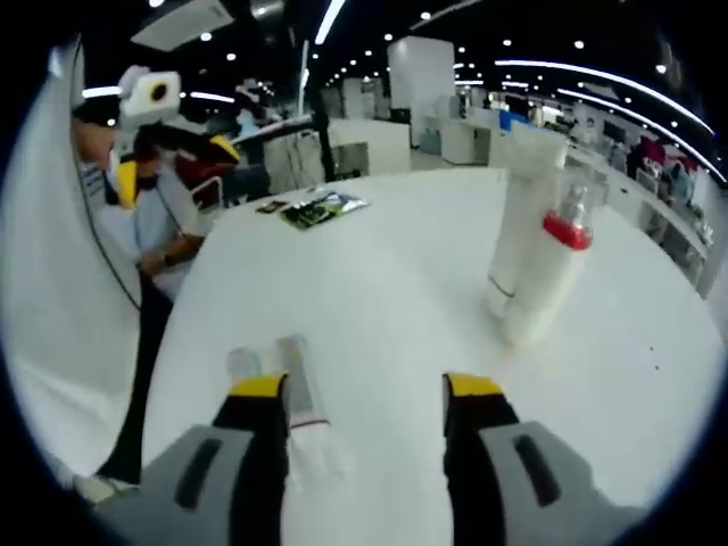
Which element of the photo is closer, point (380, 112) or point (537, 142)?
point (537, 142)

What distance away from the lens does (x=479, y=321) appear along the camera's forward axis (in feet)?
0.710

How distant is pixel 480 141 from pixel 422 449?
3873 millimetres

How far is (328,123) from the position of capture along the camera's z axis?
0.724 metres

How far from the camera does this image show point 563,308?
20.8cm

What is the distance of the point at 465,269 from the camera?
0.922ft

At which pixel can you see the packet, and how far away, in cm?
(324, 207), 45.2 cm

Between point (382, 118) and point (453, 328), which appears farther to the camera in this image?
point (382, 118)

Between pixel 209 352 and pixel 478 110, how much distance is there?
360.9 cm

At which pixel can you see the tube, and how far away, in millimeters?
[523, 216], 157 millimeters

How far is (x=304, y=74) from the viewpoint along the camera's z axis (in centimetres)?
45.4

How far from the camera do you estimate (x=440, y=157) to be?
11.574 feet

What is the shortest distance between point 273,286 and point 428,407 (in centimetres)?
22.3

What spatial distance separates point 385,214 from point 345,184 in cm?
20.6

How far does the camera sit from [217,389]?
17.1 cm

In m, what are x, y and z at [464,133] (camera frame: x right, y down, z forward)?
(1.461, -2.013, 2.876)

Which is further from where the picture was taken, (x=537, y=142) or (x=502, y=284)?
(x=502, y=284)

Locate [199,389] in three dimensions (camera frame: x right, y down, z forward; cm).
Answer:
(-16.1, 11.6, 16.8)

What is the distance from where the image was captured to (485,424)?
5.8 centimetres
